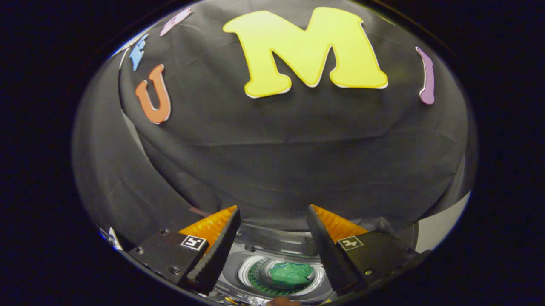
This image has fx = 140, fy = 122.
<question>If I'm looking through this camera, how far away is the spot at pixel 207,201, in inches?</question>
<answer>That's 35.3 in.</answer>
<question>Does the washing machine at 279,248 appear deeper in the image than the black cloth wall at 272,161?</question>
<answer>no</answer>
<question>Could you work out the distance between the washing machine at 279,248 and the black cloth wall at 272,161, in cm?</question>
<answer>Just about 33.3 cm.</answer>
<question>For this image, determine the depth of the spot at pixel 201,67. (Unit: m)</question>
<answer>It's roughly 0.284 m from the lens.</answer>
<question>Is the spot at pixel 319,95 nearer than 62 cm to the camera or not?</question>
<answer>yes</answer>
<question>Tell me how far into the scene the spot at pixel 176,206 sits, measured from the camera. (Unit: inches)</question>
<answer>Depth: 29.4 in.</answer>
